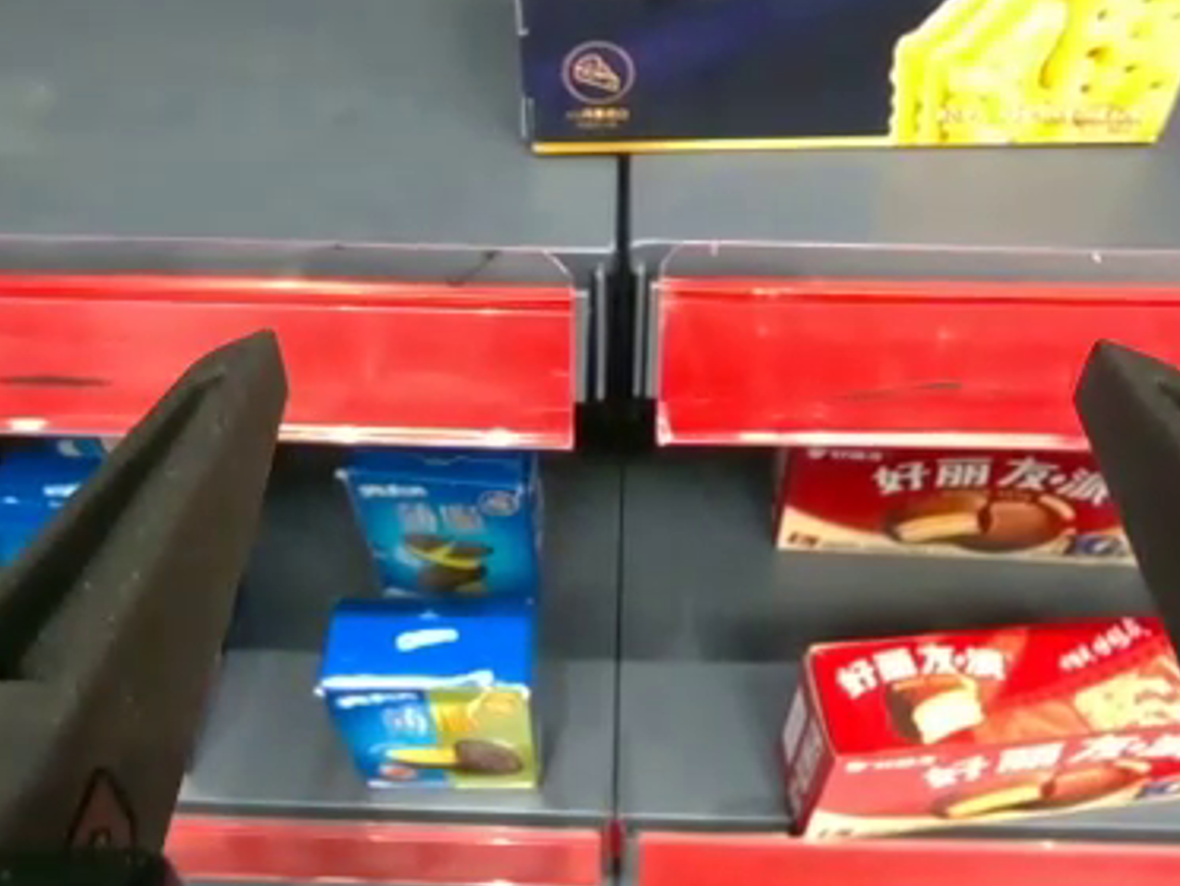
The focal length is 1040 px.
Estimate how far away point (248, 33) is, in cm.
29.3
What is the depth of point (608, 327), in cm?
25.6
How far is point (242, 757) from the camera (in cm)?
59.8
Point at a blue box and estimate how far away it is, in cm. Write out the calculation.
Position in the image: (447, 514)
Opposite edges: (357, 522), (534, 527)
Size in the image = sqrt((534 - 357)^2 + (527 - 522)^2) = 177 px
True size: about 10.3 cm
Depth = focal length * true size / size in the image = 1040 * 10.3 / 177 = 60.5 cm
